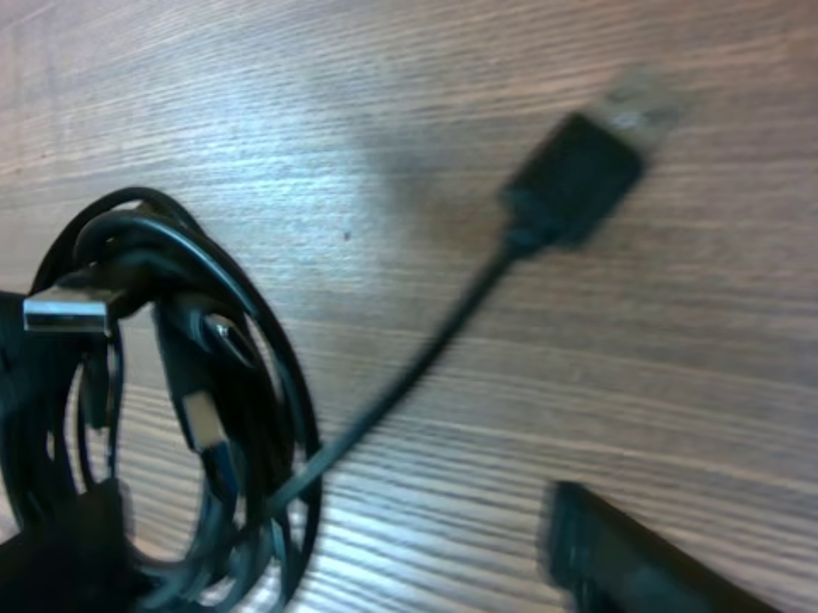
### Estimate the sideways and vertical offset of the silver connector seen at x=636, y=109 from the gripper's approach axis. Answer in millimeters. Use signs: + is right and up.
(95, 55)

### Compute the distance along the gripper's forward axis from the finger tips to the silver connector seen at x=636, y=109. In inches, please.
4.7

